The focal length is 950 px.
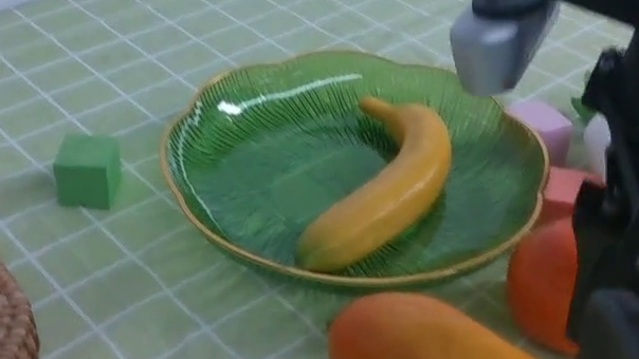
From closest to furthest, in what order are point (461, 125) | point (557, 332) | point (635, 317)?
point (635, 317)
point (557, 332)
point (461, 125)

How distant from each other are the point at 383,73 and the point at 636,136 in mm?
338

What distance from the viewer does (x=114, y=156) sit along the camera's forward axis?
61.1 centimetres

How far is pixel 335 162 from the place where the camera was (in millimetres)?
670

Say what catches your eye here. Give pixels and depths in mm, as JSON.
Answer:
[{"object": "banana", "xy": [386, 201], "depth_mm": 577}, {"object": "green plate", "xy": [270, 167], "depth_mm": 662}]

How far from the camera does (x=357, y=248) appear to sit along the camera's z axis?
0.555 meters

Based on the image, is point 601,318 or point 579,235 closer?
point 601,318

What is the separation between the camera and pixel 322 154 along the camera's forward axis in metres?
0.677

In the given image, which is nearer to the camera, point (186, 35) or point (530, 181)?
point (530, 181)

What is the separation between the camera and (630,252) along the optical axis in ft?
1.113

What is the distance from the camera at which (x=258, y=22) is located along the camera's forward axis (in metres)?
0.822

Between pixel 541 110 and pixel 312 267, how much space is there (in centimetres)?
21.8

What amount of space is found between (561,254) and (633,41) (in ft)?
0.571

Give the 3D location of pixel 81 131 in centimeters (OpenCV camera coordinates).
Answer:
(-17.3, -3.5, 68.7)

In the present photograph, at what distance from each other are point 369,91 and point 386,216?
0.464 feet

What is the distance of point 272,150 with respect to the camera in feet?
2.209

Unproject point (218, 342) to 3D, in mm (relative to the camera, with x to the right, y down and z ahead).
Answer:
(-56, 90, 534)

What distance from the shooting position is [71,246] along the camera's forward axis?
588 mm
